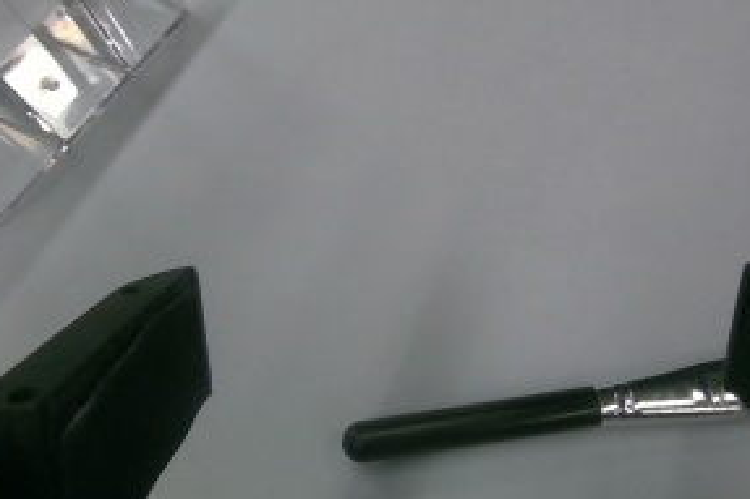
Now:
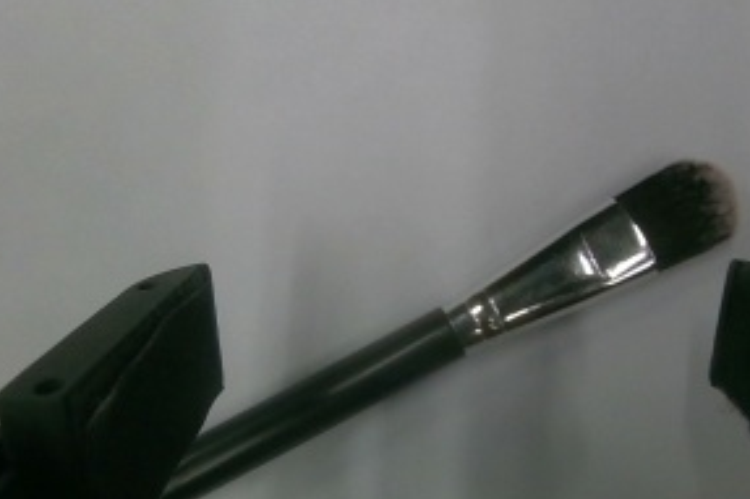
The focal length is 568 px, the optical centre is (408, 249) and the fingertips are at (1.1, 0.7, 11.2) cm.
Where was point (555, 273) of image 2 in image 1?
[679, 388]
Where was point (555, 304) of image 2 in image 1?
[676, 411]
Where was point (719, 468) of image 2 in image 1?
out of view
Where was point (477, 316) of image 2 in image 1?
[618, 400]
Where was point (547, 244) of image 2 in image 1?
[677, 368]
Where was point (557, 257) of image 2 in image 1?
[683, 378]
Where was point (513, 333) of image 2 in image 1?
[643, 421]
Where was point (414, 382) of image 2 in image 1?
[559, 432]
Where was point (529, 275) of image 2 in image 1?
[661, 384]
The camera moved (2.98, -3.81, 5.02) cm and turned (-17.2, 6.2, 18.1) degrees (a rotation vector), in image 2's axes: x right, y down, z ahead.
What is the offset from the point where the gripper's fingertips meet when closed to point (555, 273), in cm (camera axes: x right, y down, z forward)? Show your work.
Same point in image 1: (679, 388)
Lens distortion: small
With the camera's turn undone = (679, 388) rotated by (17.2, -6.2, -18.1) degrees = (608, 138)
Parallax in y = 138 − 273 = -135 px
Pixels from centre = 138 − 249 = -111 px
Depth = (focal length × move down − pixels from centre × move ahead) / parallax = (568 × (-3.81) − (-111) × 5.02) / (-135) = (-2164.08 − (-557.22)) / (-135) = -1606.86 / (-135) = 11.9 cm
Right of the camera = (x − centre x) × depth / focal length = (555 − 408) × 11.9 / 568 = 3.1 cm
Down from the camera = (y − centre y) × depth / focal length = (273 − 249) × 11.9 / 568 = 0.5 cm
From the fingertips = (right, down, depth) − fingertips = (3.1, 0.5, 11.9) − (1.1, 0.7, 11.2) = (2.0, -0.2, 0.7) cm
Between the fingers? maybe
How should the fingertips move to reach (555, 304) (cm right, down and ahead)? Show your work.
Same point in image 1: (676, 411)
Lens distortion: small
With the camera's turn undone = (676, 411) rotated by (17.2, -6.2, -18.1) degrees = (609, 160)
Parallax in y = 160 − 304 = -144 px
Pixels from centre = 160 − 249 = -89 px
Depth = (focal length × move down − pixels from centre × move ahead) / parallax = (568 × (-3.81) − (-89) × 5.02) / (-144) = (-2164.08 − (-446.78)) / (-144) = -1717.3 / (-144) = 11.9 cm
Right of the camera = (x − centre x) × depth / focal length = (555 − 408) × 11.9 / 568 = 3.1 cm
Down from the camera = (y − centre y) × depth / focal length = (304 − 249) × 11.9 / 568 = 1.2 cm
From the fingertips = (right, down, depth) − fingertips = (3.1, 1.2, 11.9) − (1.1, 0.7, 11.2) = (2.0, 0.5, 0.7) cm
Between the fingers? maybe
